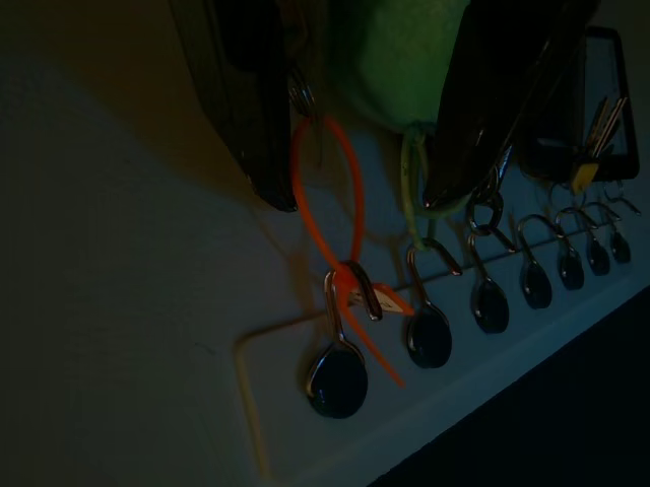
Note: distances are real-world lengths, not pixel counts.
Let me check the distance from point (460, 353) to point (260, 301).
87 mm
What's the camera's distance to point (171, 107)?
99 mm
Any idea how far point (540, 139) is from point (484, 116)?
137 mm
